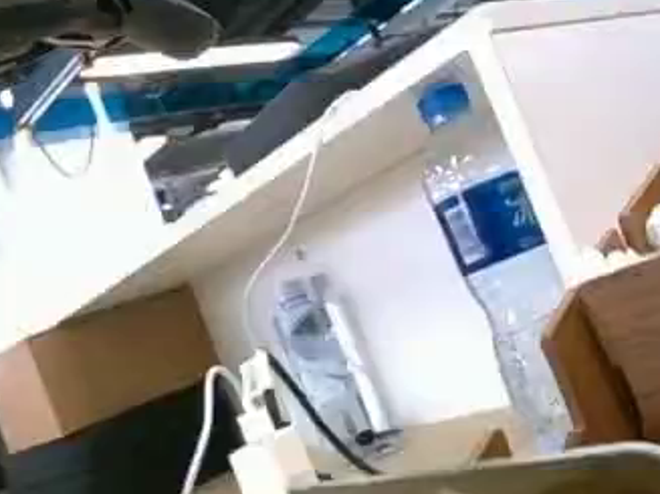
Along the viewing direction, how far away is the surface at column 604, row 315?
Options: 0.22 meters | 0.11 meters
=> 0.22 meters
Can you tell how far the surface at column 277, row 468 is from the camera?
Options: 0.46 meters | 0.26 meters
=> 0.46 meters
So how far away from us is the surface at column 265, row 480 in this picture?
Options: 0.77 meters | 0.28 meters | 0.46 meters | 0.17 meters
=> 0.46 meters
